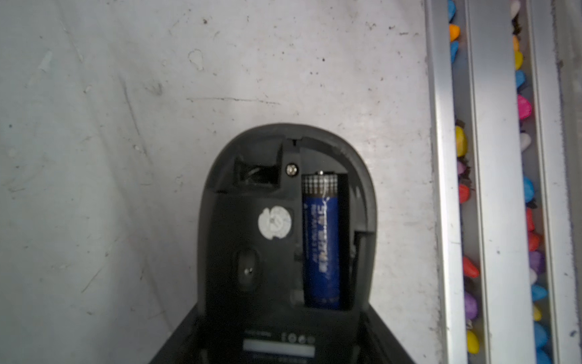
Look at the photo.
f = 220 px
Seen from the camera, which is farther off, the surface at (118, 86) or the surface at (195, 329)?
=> The surface at (118, 86)
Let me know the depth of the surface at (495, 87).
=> 11.2 cm
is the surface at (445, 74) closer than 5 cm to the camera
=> No
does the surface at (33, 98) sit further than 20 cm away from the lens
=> No
